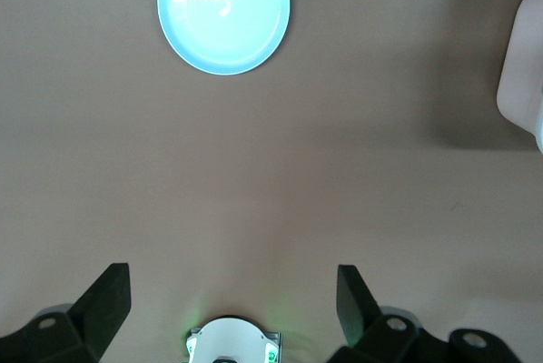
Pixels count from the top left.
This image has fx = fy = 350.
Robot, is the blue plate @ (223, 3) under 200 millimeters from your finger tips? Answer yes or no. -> No
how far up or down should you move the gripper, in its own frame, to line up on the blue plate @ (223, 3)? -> 240 millimeters up
